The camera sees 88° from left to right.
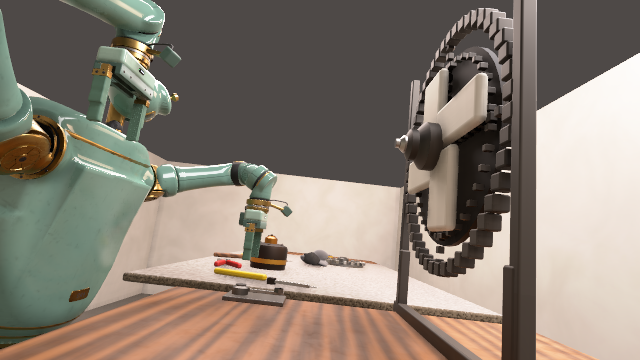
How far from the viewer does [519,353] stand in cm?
40.9

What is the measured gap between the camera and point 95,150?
0.716 metres

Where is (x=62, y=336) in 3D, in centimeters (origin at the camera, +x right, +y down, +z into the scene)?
(-38.3, 23.3, 49.6)

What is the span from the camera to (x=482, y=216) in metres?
0.530

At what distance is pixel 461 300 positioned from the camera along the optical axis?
137.6 cm

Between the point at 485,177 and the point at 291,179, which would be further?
the point at 291,179

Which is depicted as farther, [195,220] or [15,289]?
[195,220]

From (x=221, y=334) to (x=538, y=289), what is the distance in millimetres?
1564

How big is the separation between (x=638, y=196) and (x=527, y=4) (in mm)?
1050

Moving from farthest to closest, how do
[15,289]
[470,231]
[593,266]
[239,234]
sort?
[239,234] → [593,266] → [15,289] → [470,231]

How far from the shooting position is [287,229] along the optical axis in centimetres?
432.2

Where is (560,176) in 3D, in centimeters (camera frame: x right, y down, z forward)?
(108.7, -1.6, 150.5)

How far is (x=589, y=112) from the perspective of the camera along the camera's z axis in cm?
138.1

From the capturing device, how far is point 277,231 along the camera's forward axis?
4315 millimetres

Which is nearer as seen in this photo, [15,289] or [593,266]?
[15,289]

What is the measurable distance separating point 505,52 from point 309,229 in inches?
154.52

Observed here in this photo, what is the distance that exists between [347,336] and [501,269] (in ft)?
5.149

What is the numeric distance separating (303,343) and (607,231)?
1270 millimetres

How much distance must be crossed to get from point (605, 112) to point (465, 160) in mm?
1065

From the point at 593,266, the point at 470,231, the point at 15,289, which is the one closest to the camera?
the point at 470,231

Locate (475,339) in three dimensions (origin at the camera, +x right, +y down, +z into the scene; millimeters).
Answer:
(355, 364, 761)

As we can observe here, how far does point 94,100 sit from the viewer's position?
0.531 m

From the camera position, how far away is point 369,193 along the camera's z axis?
4.422 meters
